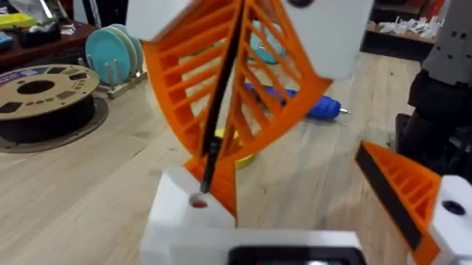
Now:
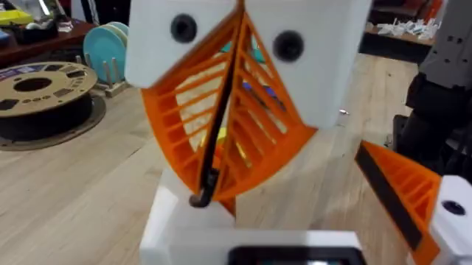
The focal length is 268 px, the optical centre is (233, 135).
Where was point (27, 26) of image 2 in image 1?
[30, 29]
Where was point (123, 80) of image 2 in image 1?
[125, 82]
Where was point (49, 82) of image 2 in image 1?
[52, 84]
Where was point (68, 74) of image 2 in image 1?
[70, 77]
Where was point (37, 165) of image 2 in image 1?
[40, 167]
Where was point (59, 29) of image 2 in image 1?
[61, 32]
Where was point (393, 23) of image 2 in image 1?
[395, 21]
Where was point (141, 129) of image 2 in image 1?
[143, 130]
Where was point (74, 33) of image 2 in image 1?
[76, 36]
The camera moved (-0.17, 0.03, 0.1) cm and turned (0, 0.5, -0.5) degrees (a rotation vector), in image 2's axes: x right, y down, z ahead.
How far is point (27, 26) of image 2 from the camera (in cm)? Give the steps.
Same point in image 1: (30, 29)
Lens distortion: small
With the camera's turn undone = (30, 29) rotated by (0, -0.5, 0.5) degrees = (27, 27)
Shift in y = 27 - 26 = 1 px, too small to triangulate
Depth by eye ~ 107.3 cm
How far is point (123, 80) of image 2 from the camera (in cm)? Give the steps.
Same point in image 1: (125, 82)
Lens distortion: small
With the camera's turn undone = (125, 82) rotated by (0, -0.5, 0.5) degrees = (123, 81)
Shift in y = 81 - 80 = 1 px, too small to triangulate
Depth by eye ~ 60.0 cm
